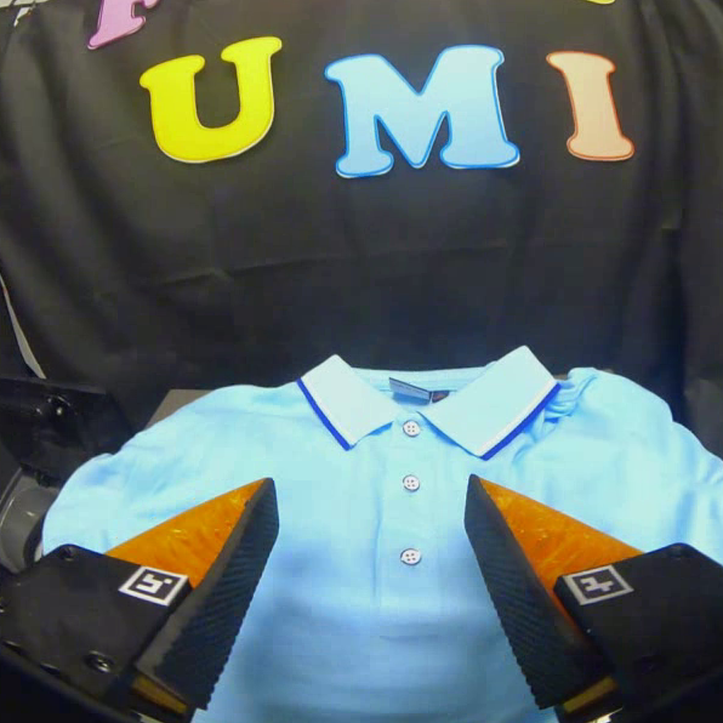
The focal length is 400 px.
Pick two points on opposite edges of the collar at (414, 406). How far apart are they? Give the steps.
Real size ≈ 14.9 cm
Endpoints: (316, 412), (546, 400)
Size in pixels = √((546 - 316)² + (412 - 400)²) = 230 px
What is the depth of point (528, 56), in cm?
56.0
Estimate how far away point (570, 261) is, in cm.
76.2
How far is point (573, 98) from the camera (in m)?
0.59
